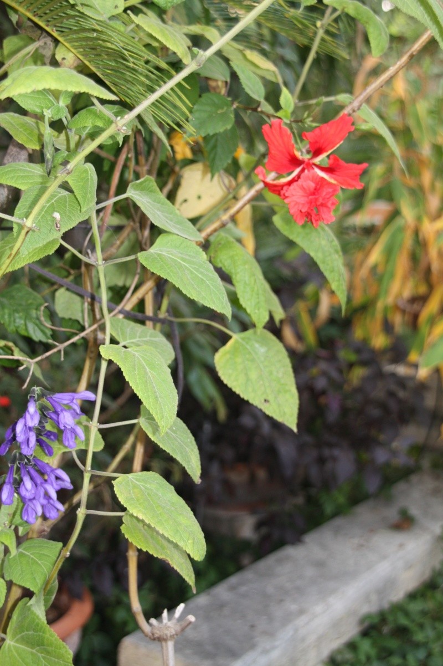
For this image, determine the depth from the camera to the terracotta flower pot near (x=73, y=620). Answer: 158.5 centimetres
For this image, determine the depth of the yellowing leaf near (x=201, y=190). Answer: 118.6 centimetres
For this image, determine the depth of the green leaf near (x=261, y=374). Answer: 103.6 centimetres
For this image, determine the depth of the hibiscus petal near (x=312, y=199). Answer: 94.3 centimetres
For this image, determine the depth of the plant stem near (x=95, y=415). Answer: 88.6 centimetres
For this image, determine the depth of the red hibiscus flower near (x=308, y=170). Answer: 95.7 centimetres
